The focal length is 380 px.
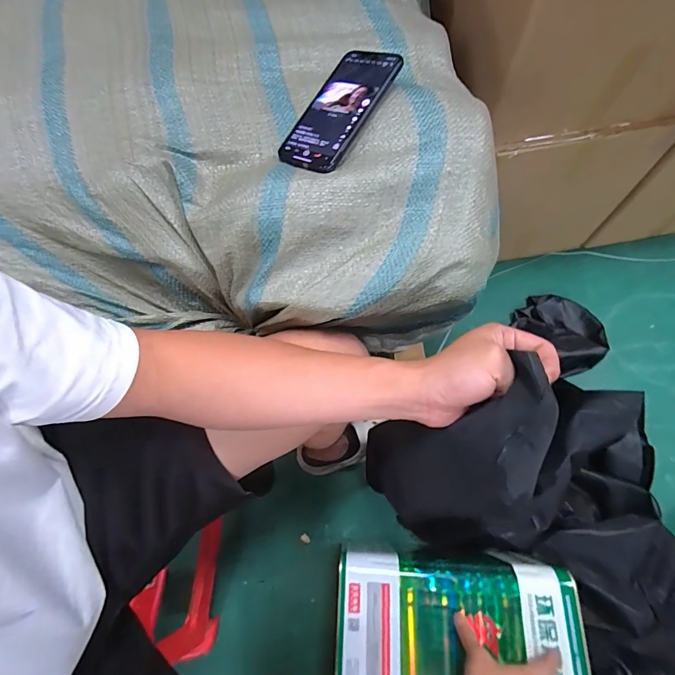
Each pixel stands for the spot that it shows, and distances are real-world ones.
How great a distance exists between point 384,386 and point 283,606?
67.4 centimetres

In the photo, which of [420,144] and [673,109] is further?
[673,109]

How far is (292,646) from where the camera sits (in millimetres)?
735

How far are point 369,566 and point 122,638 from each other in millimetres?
328

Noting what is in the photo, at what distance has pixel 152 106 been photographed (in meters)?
0.425

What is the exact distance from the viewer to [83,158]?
1.373 feet

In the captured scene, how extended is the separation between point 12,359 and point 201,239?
0.701ft

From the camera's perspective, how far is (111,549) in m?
0.445

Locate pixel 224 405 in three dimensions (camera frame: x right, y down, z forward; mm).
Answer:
(-101, 60, 341)

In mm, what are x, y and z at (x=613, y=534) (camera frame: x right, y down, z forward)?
(503, 357, 700)

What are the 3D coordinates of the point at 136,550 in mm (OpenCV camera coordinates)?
(-236, 249, 456)

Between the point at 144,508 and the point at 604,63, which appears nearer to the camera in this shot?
the point at 144,508

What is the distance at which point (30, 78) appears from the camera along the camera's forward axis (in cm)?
45.6

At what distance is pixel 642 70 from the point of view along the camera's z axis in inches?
23.14

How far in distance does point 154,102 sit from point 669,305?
1208 mm

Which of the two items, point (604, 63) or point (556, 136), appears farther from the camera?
point (556, 136)

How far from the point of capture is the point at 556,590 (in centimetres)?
56.8

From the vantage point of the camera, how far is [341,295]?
0.369 m

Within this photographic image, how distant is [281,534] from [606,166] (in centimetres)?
101.2

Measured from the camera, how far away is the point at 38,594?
0.941ft

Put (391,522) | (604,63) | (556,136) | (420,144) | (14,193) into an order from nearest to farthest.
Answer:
1. (420,144)
2. (14,193)
3. (604,63)
4. (556,136)
5. (391,522)

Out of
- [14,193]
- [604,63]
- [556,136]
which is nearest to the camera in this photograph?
[14,193]

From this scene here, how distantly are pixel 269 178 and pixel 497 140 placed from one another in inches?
20.71
